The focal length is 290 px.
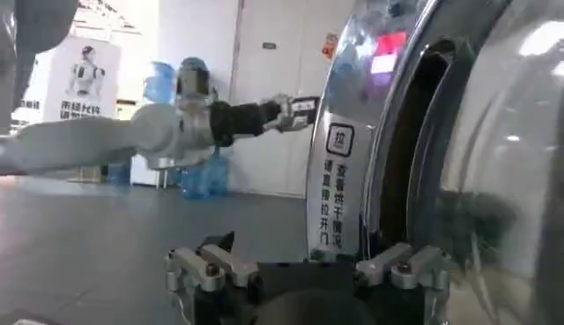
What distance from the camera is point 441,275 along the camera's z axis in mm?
136

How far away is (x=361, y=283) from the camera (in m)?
0.127

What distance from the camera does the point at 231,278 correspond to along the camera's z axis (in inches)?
5.10

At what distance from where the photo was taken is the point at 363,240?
165 millimetres
